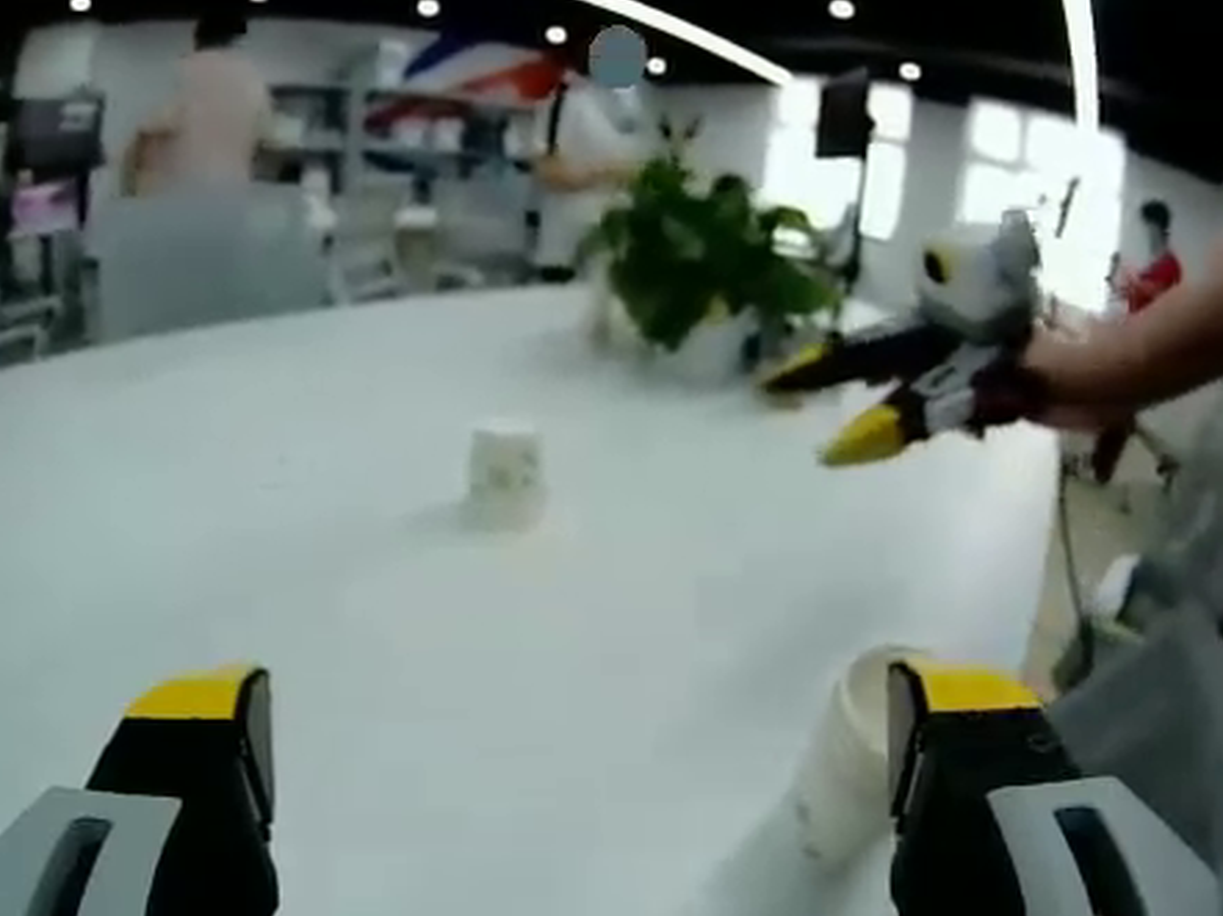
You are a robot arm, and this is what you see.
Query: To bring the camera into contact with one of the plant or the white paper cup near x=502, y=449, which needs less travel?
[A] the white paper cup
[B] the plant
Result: A
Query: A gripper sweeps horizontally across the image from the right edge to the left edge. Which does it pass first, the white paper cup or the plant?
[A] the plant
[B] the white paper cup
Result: A
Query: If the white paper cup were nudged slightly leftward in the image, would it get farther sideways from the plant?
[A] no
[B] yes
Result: B
